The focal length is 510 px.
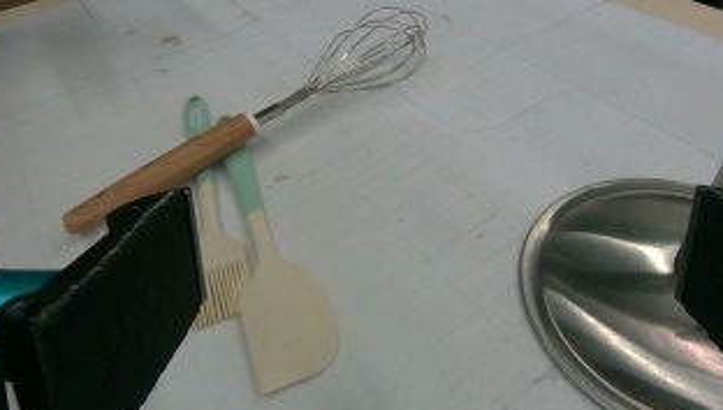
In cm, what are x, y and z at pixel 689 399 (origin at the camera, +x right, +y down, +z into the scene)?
(12.7, 7.5, 19.1)

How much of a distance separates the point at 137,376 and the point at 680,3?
53.4 centimetres

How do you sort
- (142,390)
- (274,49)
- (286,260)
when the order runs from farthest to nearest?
(274,49) → (286,260) → (142,390)

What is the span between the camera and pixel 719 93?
32.6cm

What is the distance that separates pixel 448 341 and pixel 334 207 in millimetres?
105

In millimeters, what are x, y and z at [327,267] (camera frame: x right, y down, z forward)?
(-17, 32, 264)

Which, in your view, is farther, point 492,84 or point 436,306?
point 492,84

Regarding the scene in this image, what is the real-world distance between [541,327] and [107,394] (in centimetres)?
19.7

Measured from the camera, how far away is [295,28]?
45.8 centimetres

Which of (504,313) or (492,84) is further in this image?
(492,84)

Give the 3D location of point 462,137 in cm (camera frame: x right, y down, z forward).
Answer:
(6.6, -4.4, 32.5)

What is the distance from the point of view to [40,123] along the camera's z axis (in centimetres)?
39.1

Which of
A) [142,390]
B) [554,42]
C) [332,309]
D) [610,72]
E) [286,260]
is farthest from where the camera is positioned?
[554,42]

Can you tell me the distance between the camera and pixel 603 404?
0.20 m

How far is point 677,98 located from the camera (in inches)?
12.86

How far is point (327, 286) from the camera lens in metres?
0.26

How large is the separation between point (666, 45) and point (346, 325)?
0.33 meters

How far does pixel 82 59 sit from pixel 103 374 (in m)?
0.48

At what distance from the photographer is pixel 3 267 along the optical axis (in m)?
0.29

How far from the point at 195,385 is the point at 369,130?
0.19 meters

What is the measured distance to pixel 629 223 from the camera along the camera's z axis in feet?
0.84

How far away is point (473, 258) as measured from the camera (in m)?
0.26

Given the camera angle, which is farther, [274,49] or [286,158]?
[274,49]
